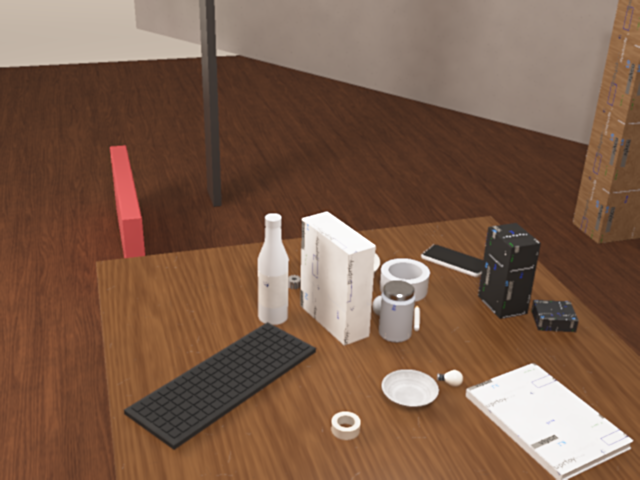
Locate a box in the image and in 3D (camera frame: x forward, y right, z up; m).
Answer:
[554,316], at (1.607, 0.480, -0.157)

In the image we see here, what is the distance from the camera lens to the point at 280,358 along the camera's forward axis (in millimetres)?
1480

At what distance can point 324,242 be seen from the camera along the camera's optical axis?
151.7 cm

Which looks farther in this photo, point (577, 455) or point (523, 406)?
point (523, 406)

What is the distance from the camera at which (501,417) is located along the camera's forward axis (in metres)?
1.352

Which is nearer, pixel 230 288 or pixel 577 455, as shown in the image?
pixel 577 455

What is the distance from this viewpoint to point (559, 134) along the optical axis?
4.506m

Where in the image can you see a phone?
(454, 260)

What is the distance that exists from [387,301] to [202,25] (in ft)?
7.032

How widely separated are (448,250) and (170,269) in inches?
25.86

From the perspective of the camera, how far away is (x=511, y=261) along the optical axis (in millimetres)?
1581

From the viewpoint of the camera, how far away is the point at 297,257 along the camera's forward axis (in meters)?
1.850

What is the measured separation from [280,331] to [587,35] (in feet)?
10.827

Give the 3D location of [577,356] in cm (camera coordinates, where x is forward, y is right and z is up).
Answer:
(154.0, 50.5, -22.8)

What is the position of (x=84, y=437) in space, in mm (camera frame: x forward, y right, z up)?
(2263, -679, -569)

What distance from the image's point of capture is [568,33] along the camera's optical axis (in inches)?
167.82

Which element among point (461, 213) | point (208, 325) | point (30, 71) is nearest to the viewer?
point (208, 325)

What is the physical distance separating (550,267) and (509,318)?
1641mm

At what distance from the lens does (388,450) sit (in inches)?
51.10
